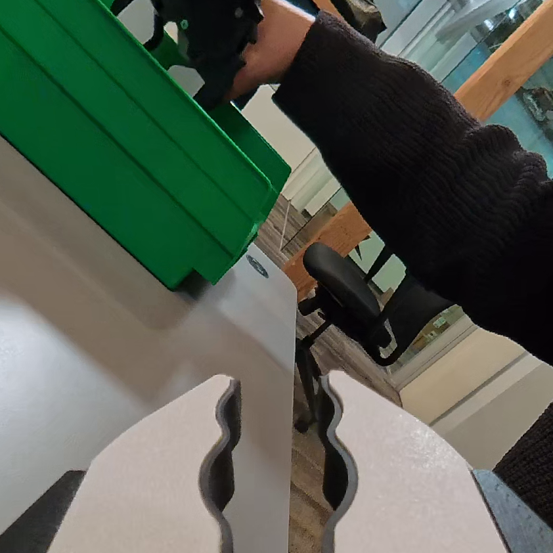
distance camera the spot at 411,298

2133 mm.

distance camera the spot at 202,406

108 mm.

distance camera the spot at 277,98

532 mm.

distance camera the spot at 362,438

96 mm.

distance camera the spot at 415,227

516 mm.

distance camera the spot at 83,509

79 mm.

